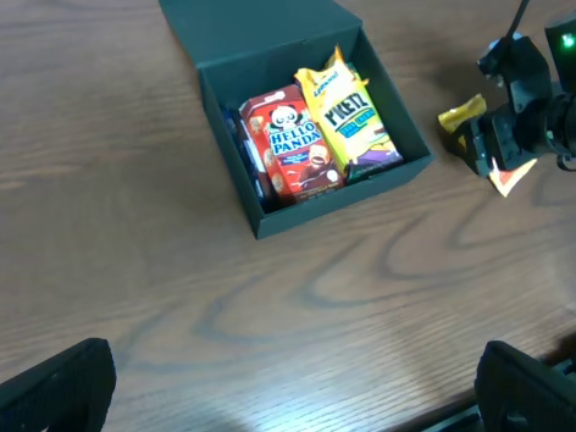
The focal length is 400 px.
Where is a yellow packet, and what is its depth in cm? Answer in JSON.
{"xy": [342, 109], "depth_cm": 46.9}
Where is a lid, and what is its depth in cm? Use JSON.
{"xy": [233, 28], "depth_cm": 45.2}
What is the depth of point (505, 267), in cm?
47.6
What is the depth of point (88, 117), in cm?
46.9
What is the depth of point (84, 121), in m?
0.467
